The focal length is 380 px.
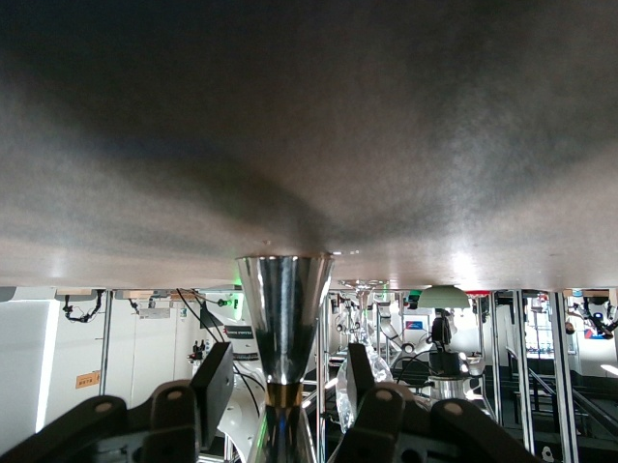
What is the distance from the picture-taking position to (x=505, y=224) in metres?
0.082

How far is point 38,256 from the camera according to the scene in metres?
0.152

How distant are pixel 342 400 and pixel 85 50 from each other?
20.97 inches

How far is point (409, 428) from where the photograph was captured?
106mm

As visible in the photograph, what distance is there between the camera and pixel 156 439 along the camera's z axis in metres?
0.088

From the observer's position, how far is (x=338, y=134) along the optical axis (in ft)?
0.129

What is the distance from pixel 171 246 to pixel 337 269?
0.531 ft

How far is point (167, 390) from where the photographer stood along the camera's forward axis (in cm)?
11.9

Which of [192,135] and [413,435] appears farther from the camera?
[413,435]

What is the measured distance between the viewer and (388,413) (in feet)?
0.347

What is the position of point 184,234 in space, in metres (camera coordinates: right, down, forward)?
(-0.032, 0.001, 0.097)

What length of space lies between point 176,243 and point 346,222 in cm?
5.8

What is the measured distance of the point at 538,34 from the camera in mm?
20

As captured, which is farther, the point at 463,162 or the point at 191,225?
the point at 191,225

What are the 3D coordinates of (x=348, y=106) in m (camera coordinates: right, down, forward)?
(0.003, -0.010, 0.031)

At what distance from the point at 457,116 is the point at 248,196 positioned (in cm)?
3.7

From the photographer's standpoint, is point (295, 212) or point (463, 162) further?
point (295, 212)

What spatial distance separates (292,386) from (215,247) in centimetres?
6.2

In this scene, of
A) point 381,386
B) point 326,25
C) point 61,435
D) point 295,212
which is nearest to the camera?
point 326,25

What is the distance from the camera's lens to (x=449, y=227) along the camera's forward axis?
85mm

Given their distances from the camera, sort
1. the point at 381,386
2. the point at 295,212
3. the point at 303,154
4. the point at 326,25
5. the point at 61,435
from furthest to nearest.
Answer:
the point at 381,386 → the point at 61,435 → the point at 295,212 → the point at 303,154 → the point at 326,25

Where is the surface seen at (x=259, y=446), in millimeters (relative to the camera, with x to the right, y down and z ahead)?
(-19, 81, 140)
